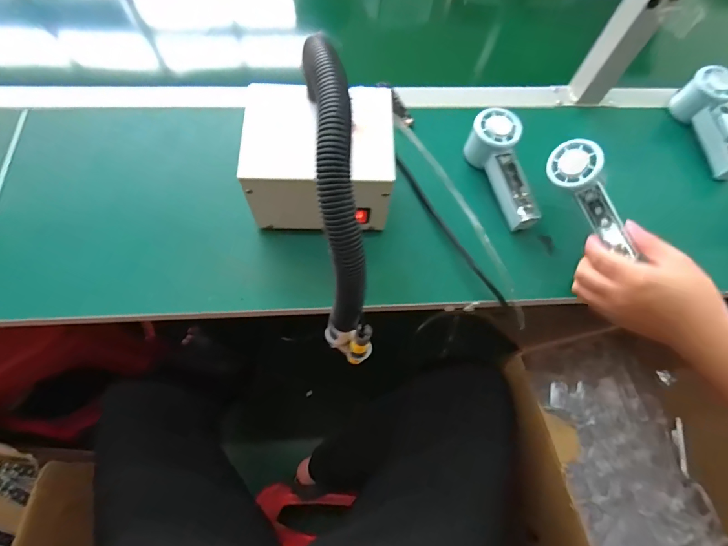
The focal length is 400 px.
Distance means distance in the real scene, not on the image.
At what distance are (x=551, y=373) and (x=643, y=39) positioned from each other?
0.591 meters

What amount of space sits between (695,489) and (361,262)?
0.870 meters

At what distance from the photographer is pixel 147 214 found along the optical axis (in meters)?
0.663

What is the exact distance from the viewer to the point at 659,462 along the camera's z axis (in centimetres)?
80.2

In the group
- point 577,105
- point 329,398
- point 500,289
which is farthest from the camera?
point 329,398

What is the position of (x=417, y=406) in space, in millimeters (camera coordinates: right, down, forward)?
(79, 198, 598)

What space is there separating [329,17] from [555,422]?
1326mm

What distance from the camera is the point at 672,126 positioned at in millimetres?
606

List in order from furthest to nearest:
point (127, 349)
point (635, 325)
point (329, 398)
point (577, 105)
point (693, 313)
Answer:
point (329, 398) → point (127, 349) → point (577, 105) → point (635, 325) → point (693, 313)

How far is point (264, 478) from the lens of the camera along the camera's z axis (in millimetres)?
1089

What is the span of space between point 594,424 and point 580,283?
1.689ft

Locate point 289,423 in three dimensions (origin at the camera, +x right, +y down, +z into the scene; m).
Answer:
(-0.210, 0.423, 1.136)

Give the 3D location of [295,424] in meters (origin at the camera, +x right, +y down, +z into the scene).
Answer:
(-0.194, 0.426, 1.139)

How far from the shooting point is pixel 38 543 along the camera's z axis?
26.66 inches

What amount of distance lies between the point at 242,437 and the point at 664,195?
1087mm

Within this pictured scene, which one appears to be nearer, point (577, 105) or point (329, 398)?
point (577, 105)

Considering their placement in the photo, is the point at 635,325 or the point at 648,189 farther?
the point at 648,189

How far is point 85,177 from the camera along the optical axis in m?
0.572

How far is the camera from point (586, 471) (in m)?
0.777

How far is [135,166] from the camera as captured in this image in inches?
23.49

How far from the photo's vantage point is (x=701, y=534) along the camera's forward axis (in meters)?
0.747

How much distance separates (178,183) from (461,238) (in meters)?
0.469

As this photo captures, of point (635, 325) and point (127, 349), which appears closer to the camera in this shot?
point (635, 325)
